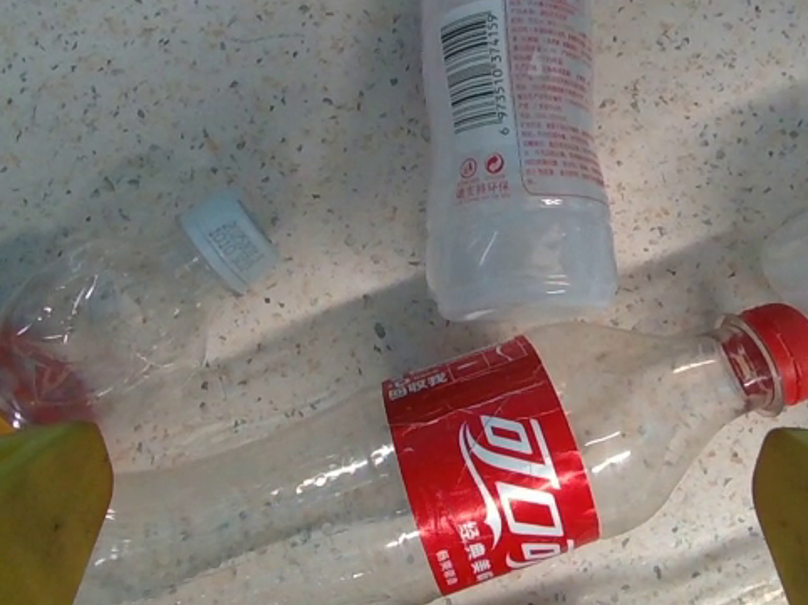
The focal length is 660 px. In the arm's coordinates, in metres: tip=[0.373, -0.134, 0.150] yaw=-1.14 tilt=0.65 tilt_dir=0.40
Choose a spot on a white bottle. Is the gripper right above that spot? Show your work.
White bottle: pixel (518, 218)
Going straight down, the gripper lands at: (424, 404)
Gap right in the image ≈ 0.025 m
Gap up in the image ≈ 0.049 m
Image right, in the arm's axes = (cos(yaw), sin(yaw)) = (cos(-1.14), sin(-1.14)) = (0.418, -0.909)
Image up, in the arm's axes = (-sin(yaw), cos(yaw)) = (0.909, 0.418)
Move = gap right * image right + gap up * image up = 0.025 * (0.418, -0.909) + 0.049 * (0.909, 0.418) = (0.055, -0.002) m
New position = tip + move = (0.373, -0.134) + (0.055, -0.002) = (0.428, -0.136) m
Length of the move = sqrt(0.055^2 + (-0.002)^2) = 0.055 m
Lined up (within 0.02 m)? 0.055 >= 0.02, so no
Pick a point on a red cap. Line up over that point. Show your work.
Red cap: pixel (783, 330)
Going straight down, the gripper lands at: (424, 404)
Gap right in the image ≈ 0.105 m
Gap up in the image ≈ 0.020 m
Image right, in the arm's axes = (cos(yaw), sin(yaw)) = (cos(-1.14), sin(-1.14)) = (0.418, -0.909)
Image up, in the arm's axes = (-sin(yaw), cos(yaw)) = (0.909, 0.418)
Move = gap right * image right + gap up * image up = 0.105 * (0.418, -0.909) + 0.020 * (0.909, 0.418) = (0.062, -0.087) m
New position = tip + move = (0.373, -0.134) + (0.062, -0.087) = (0.435, -0.221) m
Length of the move = sqrt(0.062^2 + (-0.087)^2) = 0.107 m
Lined up before the move (within 0.02 m)? 0.107 >= 0.02, so no
